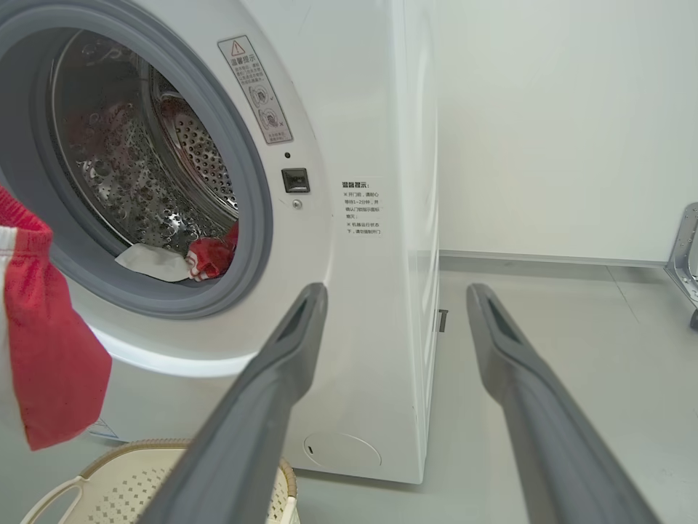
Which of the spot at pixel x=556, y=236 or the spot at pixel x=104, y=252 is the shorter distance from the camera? The spot at pixel x=104, y=252 sits closer.
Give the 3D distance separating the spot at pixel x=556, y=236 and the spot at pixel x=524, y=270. Roughly 156 mm.
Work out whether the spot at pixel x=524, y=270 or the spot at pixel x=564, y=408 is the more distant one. The spot at pixel x=524, y=270 sits farther back.
